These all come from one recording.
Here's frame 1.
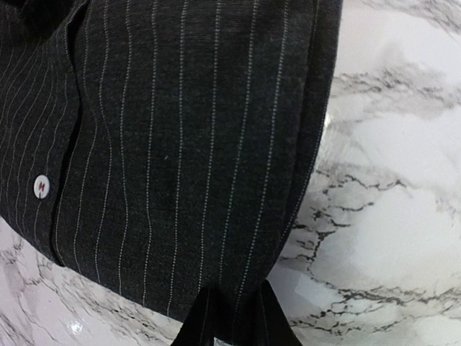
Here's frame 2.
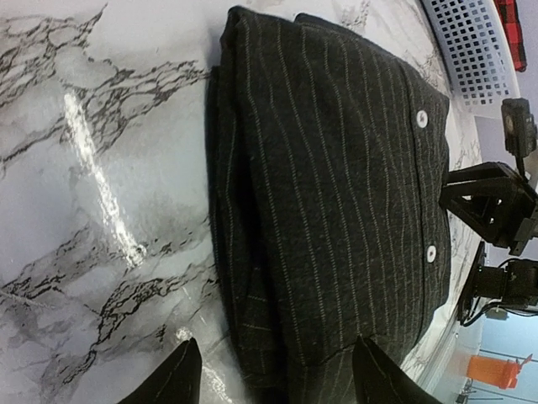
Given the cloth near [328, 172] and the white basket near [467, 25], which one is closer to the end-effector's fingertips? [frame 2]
cloth

